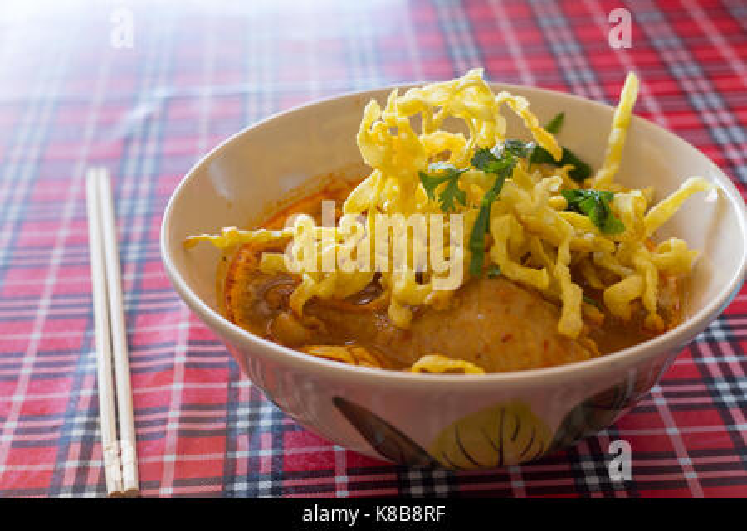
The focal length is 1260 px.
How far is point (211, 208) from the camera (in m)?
0.424
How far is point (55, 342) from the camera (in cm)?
45.3
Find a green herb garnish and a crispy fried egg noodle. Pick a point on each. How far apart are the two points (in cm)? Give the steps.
Green herb garnish: at (492, 194), depth ≈ 37.9 cm
Crispy fried egg noodle: at (515, 214), depth ≈ 38.3 cm
Gap across the image ≈ 0.9 cm
Depth gap = 38.3 − 37.9 = 0.4 cm
Total distance = √(gap across the image² + depth gap²) = √(0.9² + 0.4²) = 1.0 cm
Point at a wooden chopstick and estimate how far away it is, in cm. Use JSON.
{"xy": [110, 341], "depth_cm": 44.0}
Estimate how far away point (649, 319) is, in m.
0.392
